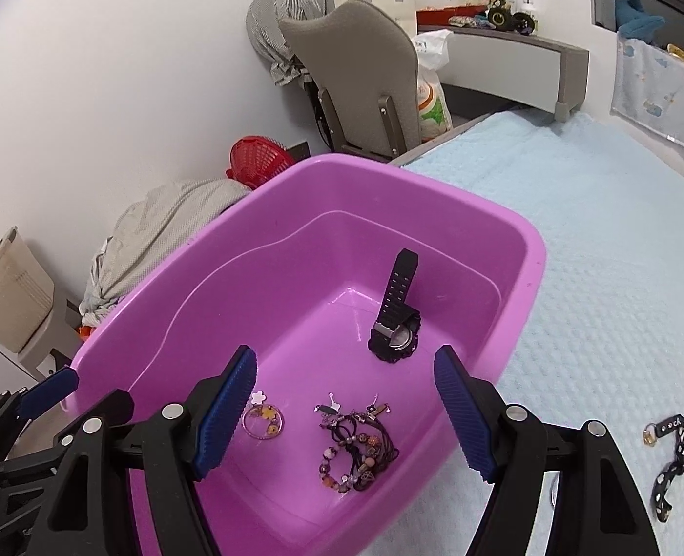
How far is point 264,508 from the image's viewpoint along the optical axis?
24.2 cm

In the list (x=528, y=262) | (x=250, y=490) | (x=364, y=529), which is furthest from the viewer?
(x=250, y=490)

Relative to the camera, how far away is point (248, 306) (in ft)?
1.030

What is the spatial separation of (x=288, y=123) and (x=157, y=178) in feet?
1.984

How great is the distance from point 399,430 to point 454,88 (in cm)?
95.4

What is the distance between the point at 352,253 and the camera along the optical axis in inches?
14.36

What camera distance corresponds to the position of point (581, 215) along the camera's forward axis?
41.2 centimetres

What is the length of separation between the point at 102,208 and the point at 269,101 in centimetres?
79.5

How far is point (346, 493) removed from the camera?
24.4cm

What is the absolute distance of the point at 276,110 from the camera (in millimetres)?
1112

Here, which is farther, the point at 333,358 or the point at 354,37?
the point at 354,37

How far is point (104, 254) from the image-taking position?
77.0cm

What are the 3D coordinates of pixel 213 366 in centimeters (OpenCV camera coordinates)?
(-14.5, 9.9, 30.4)

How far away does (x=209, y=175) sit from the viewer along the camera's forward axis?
1083mm

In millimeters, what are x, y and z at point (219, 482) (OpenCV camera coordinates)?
(-137, 227, 257)

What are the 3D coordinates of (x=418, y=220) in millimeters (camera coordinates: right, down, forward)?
(69, -52, 263)

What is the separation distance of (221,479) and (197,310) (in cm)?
19.7

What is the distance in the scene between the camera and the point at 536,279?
0.157 metres

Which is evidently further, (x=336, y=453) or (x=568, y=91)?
(x=568, y=91)

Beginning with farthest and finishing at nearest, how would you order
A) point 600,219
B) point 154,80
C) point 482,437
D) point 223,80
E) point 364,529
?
1. point 223,80
2. point 154,80
3. point 600,219
4. point 364,529
5. point 482,437

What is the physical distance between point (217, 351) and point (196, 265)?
0.347 ft

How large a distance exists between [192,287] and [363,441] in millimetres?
226

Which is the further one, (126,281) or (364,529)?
(126,281)
